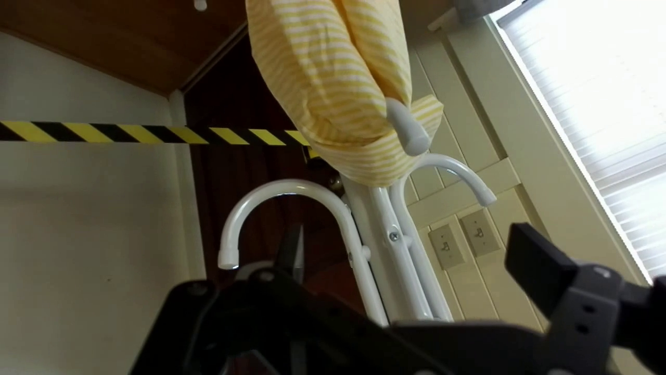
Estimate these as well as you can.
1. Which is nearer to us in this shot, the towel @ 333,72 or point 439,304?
The towel @ 333,72
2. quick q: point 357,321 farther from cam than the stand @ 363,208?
No
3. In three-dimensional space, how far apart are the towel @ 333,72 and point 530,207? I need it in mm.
854 mm
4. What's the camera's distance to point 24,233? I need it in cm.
125.9 cm
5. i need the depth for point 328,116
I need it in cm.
30.9 cm
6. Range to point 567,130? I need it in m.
0.957 m
